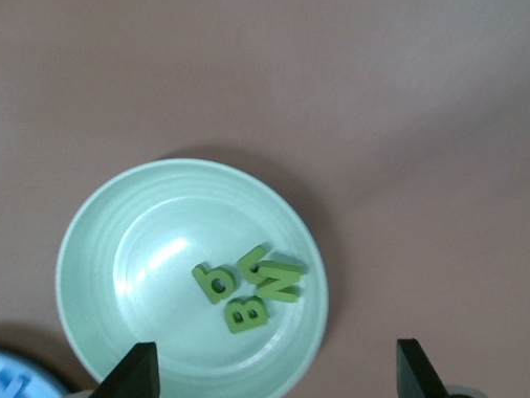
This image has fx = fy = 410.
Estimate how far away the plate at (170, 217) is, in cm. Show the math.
Actual size ≈ 19.8 cm
Opposite edges: (74, 216), (312, 362)
Size in the image = √((312 - 74)² + (362 - 216)²) = 279 px
Depth = focal length · actual size / size in the image = 410 · 19.8 / 279 = 29.1 cm
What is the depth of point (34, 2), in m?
0.29
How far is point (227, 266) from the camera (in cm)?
30.8
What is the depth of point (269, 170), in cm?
30.1
